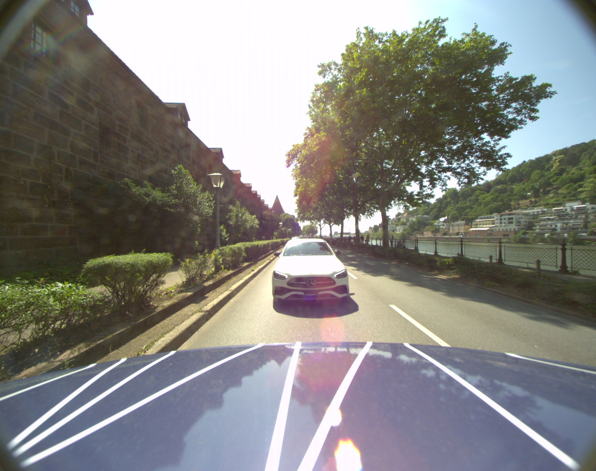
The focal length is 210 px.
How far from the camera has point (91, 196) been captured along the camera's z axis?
7707 mm

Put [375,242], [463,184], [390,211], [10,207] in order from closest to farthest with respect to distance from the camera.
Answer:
[10,207] → [463,184] → [375,242] → [390,211]

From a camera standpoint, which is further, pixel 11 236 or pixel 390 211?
pixel 390 211

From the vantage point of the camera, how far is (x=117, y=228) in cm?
820

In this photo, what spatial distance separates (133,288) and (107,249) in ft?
24.9

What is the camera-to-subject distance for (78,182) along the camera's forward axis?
730 centimetres

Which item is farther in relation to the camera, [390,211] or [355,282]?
[390,211]

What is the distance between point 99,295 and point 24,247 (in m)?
5.48

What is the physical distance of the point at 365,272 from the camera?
378 inches

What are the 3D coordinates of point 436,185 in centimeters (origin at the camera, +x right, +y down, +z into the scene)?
(1425, -542, 2178)

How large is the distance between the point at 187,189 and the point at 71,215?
16.2 feet

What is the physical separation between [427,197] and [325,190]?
58.2ft

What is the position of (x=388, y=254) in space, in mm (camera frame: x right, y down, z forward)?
(5942, 1095, 13960)

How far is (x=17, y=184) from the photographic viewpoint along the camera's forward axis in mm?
5759

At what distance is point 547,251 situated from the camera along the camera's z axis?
8538 millimetres

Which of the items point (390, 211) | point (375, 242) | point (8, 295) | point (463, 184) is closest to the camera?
point (8, 295)

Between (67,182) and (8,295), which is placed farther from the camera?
(67,182)

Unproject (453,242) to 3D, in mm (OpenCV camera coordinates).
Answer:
(10129, 332, 13751)

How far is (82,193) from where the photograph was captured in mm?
7543

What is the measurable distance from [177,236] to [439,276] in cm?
1205

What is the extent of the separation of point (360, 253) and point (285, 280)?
16.6 meters

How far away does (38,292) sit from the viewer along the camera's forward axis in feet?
16.4

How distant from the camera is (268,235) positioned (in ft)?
130
